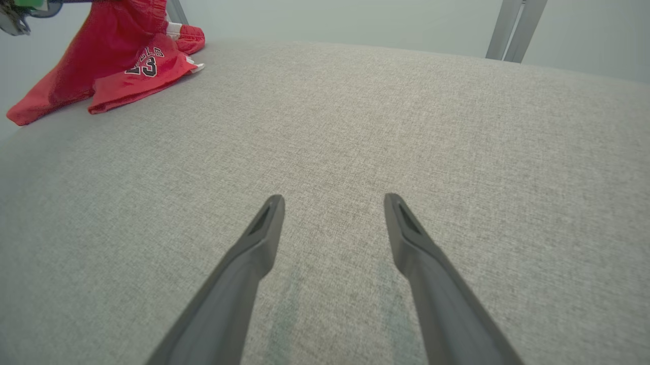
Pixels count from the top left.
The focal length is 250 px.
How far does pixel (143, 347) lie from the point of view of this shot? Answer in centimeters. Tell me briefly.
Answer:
The depth is 12.9 cm.
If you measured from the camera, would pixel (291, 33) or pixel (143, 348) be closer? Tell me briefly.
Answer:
pixel (143, 348)
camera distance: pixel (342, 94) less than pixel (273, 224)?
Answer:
No.
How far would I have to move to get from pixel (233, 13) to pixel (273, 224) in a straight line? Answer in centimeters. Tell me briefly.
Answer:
Just about 90.6 cm.
